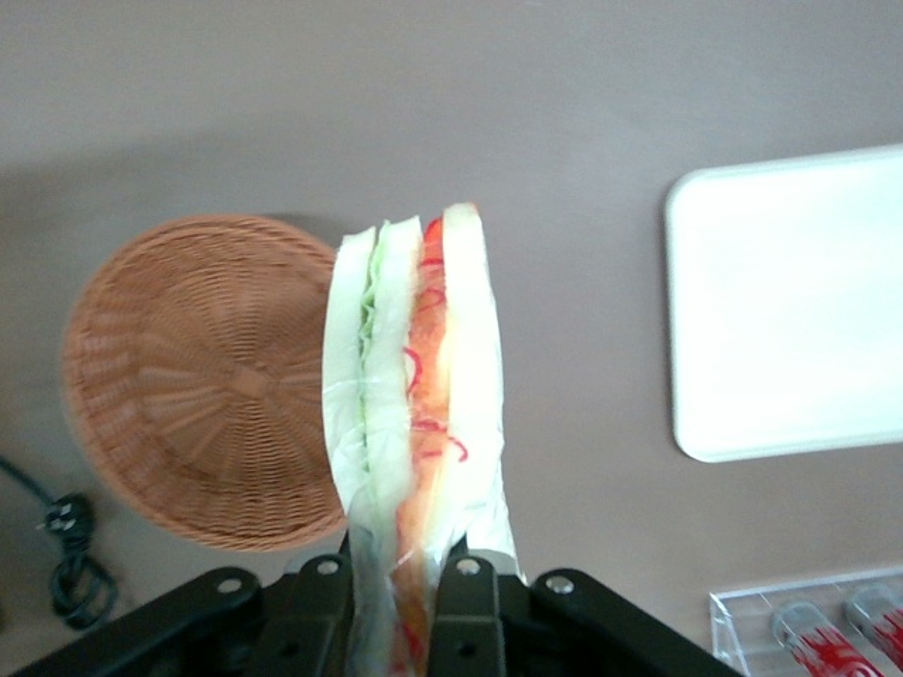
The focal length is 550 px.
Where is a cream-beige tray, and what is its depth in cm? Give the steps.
Location: (790, 303)
Edge pixels: (782, 160), (794, 453)
Size in pixels = sqrt((794 - 782)^2 + (453 - 160)^2) = 293 px
Real size ≈ 27.1 cm
Distance from the camera = focal length * real size / size in pixels = 550 * 27.1 / 293 = 50.9 cm
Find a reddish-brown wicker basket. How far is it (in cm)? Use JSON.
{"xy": [198, 374], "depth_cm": 49.5}
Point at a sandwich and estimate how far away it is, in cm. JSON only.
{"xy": [412, 423], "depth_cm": 13.5}
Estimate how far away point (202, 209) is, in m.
0.475
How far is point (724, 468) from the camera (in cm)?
52.8
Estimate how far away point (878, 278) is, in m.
0.487
